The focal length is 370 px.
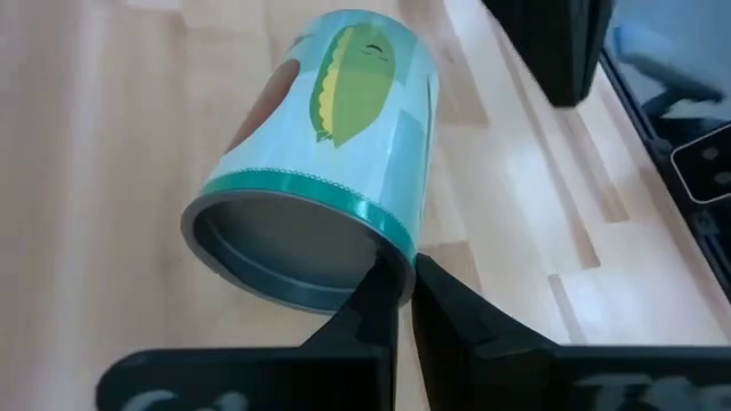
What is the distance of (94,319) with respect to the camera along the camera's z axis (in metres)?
0.13

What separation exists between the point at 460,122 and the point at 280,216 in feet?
0.50

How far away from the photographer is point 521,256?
198 millimetres

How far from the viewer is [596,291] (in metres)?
0.20

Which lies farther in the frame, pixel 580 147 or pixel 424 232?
pixel 580 147

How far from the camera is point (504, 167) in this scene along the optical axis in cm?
22.1

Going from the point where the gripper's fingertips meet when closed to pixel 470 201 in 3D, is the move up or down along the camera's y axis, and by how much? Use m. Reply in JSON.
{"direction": "up", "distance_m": 0.023}

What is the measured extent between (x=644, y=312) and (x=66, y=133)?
0.989 ft

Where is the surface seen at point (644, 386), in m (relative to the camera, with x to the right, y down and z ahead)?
(0.027, 0.018, 0.036)

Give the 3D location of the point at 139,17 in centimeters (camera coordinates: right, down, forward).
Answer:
(-11.4, -9.6, 18.3)

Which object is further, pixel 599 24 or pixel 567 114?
pixel 567 114

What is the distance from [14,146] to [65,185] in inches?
0.96

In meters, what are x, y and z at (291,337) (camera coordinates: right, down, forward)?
(-0.030, 0.050, 0.145)

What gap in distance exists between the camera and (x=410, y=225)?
9.7 centimetres

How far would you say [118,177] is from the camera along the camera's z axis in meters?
0.15

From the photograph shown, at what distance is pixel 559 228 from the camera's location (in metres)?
0.21

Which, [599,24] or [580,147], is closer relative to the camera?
[599,24]

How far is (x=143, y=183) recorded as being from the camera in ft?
0.49

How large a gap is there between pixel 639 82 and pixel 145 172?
14.77 inches

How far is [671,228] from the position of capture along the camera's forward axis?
9.84 inches

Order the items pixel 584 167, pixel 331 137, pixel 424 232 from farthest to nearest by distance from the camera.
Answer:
pixel 584 167 → pixel 424 232 → pixel 331 137

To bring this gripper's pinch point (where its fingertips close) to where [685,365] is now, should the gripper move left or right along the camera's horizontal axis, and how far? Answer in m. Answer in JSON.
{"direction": "right", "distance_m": 0.020}

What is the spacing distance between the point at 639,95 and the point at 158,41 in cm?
35.5

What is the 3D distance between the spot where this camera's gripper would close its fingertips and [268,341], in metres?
0.07

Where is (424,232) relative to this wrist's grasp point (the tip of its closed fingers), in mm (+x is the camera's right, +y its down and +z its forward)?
(17, -8, 75)

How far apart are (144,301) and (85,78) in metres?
0.10

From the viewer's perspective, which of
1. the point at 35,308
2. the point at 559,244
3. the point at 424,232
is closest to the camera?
the point at 35,308
